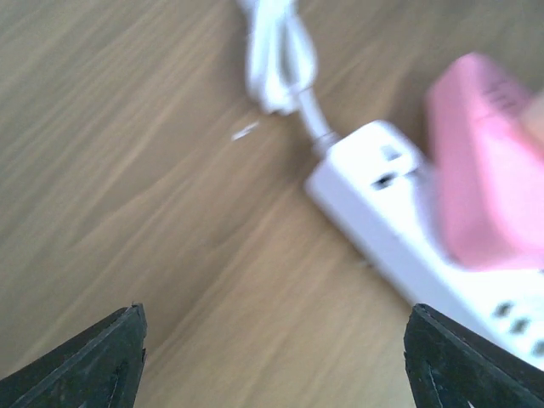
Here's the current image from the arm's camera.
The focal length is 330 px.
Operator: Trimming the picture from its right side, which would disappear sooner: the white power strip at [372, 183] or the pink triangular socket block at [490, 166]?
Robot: The pink triangular socket block
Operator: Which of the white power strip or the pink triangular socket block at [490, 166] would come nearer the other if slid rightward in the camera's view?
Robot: The white power strip
